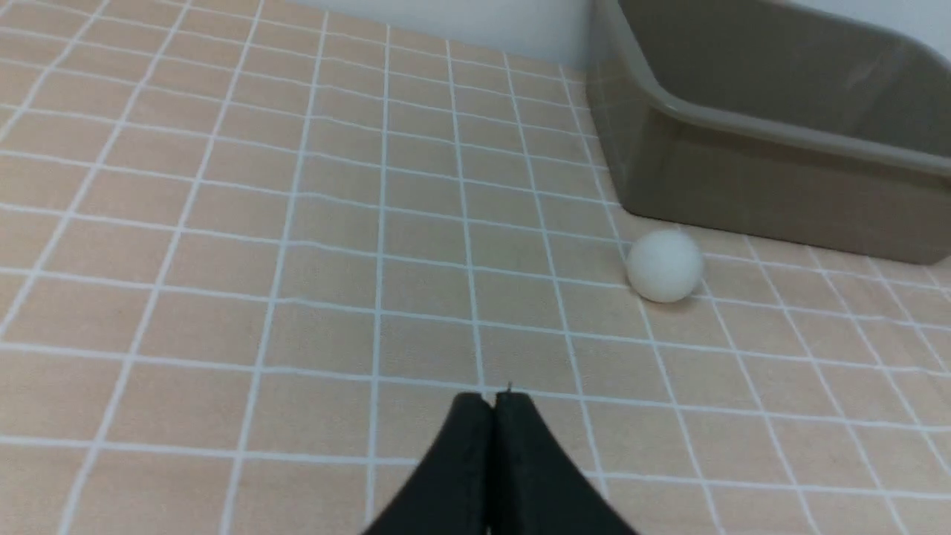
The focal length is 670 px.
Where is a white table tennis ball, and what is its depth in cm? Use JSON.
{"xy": [665, 258], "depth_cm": 34.9}
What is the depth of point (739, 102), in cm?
56.6
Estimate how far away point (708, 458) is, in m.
0.304
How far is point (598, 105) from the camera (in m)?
0.487
